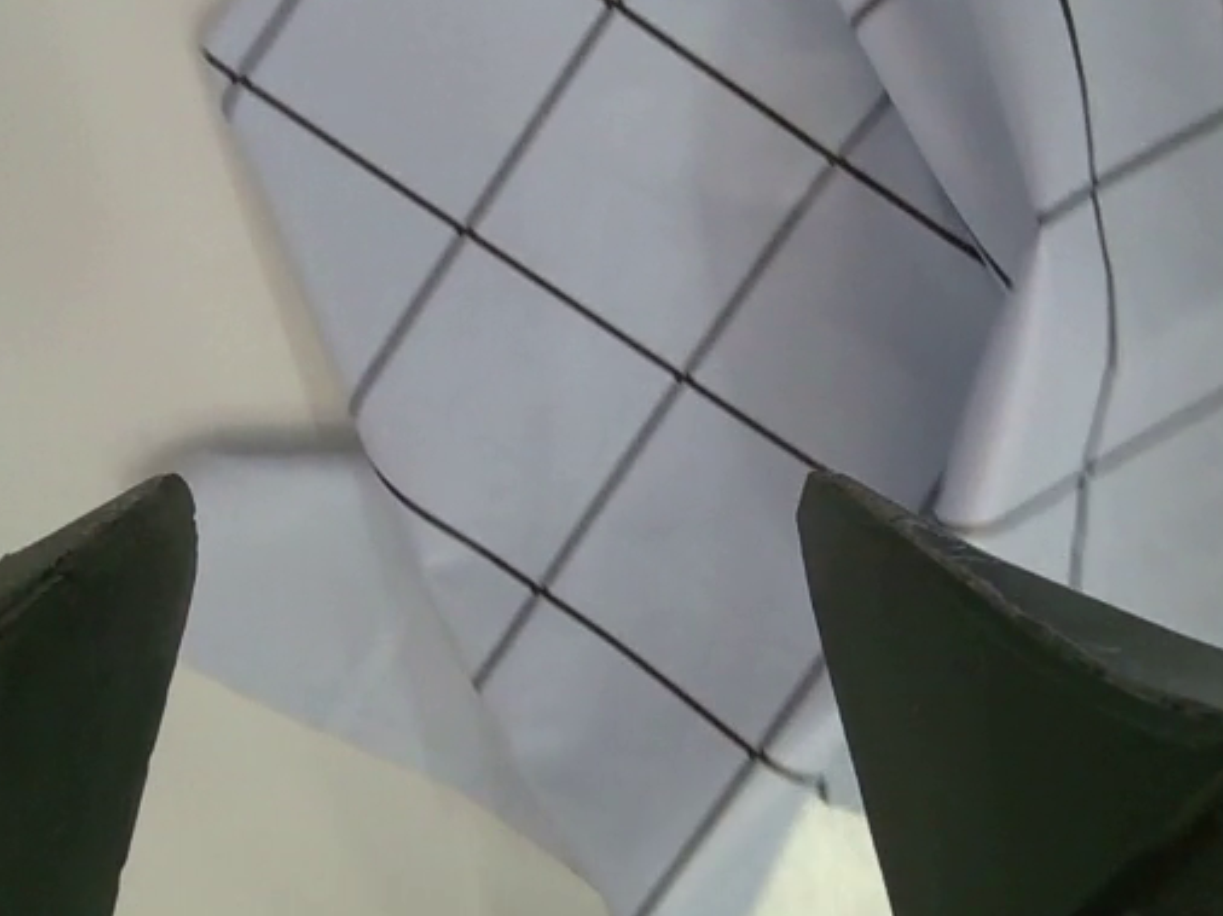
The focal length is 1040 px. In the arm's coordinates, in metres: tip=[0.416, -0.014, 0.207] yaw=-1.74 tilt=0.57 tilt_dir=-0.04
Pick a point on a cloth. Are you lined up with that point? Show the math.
Cloth: at (656, 25)
Spot straight below the gripper: (551, 235)
Gap right in the image ≈ 0.031 m
Gap up in the image ≈ 0.064 m
Image right, in the arm's axes = (cos(yaw), sin(yaw)) = (cos(-1.74), sin(-1.74)) = (-0.168, -0.986)
Image up, in the arm's axes = (-sin(yaw), cos(yaw)) = (0.986, -0.168)
Move = gap right × image right + gap up × image up = 0.031 × (-0.168, -0.986) + 0.064 × (0.986, -0.168) = (0.058, -0.041) m
Target = tip + move = (0.416, -0.014) + (0.058, -0.041) = (0.474, -0.055) m
Distance to move = √(0.058² + (-0.041)²) = 0.071 m
Lined up (within 0.02 m)? 0.071 ≥ 0.02, so no
